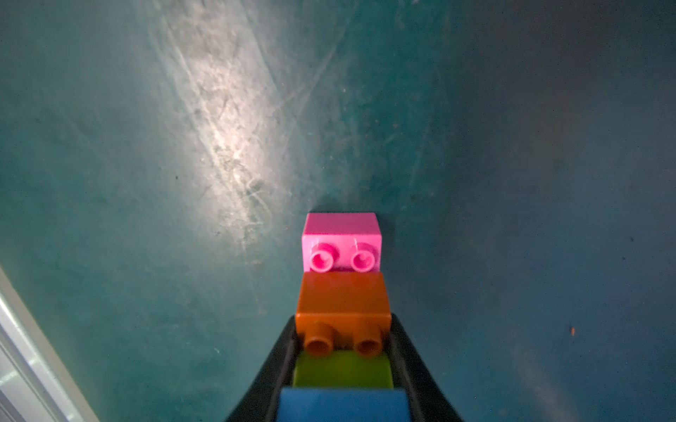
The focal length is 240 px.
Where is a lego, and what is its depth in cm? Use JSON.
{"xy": [341, 236], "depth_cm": 9.0}
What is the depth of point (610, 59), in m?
0.089
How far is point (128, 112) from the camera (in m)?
0.093
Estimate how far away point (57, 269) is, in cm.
12.0
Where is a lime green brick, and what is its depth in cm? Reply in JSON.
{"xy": [343, 370], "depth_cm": 7.3}
